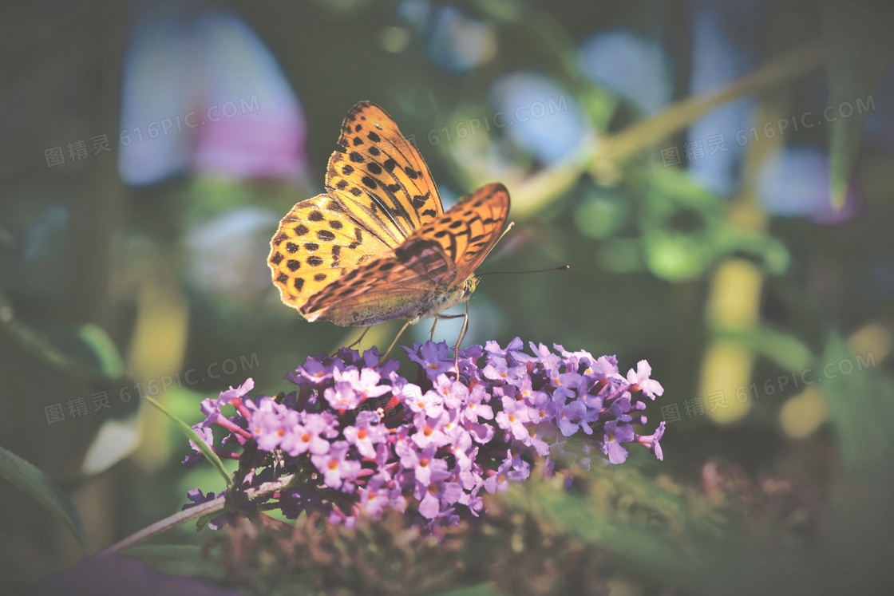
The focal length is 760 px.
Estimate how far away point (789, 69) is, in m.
0.265
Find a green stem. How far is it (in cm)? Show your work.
Position in the image: (706, 104)
Endpoints: (592, 161), (822, 50)
Span in pixels = sqrt((822 - 592)^2 + (161 - 50)^2) = 255 px
True span: about 8.9 cm
Distance from the camera = focal length * true span / span in pixels = 760 * 8.9 / 255 = 26.5 cm
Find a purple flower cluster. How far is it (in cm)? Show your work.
Position in the image: (431, 427)
Endpoints: (187, 459), (660, 392)
Span in pixels = sqrt((660 - 187)^2 + (459 - 392)^2) = 478 px
True span: about 8.9 cm
Distance from the camera = focal length * true span / span in pixels = 760 * 8.9 / 478 = 14.2 cm
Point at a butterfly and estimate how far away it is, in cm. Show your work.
Position in the image: (381, 235)
Endpoints: (270, 270), (507, 194)
Span in pixels = sqrt((507 - 270)^2 + (270 - 194)^2) = 249 px
True span: about 5.5 cm
Distance from the camera = focal length * true span / span in pixels = 760 * 5.5 / 249 = 16.8 cm
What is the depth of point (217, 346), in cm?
27.7
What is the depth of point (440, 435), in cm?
13.8
